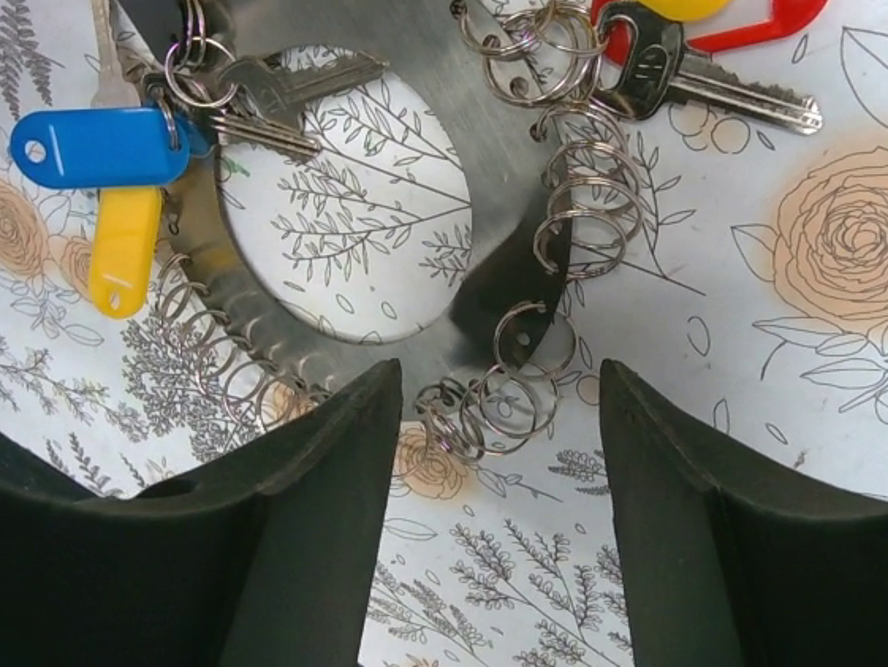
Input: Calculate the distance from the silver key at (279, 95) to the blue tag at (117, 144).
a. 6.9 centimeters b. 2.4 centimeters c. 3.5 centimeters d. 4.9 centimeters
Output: d.
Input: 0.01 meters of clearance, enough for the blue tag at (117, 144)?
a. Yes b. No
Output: b.
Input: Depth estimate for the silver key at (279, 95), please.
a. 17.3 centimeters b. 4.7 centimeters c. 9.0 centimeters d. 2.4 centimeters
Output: a.
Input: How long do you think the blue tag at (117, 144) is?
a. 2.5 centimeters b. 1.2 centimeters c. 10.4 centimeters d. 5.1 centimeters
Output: d.
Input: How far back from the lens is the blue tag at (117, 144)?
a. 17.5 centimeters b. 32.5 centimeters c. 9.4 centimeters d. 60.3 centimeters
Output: a.
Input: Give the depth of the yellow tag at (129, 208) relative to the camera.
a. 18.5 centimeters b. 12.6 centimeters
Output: a.
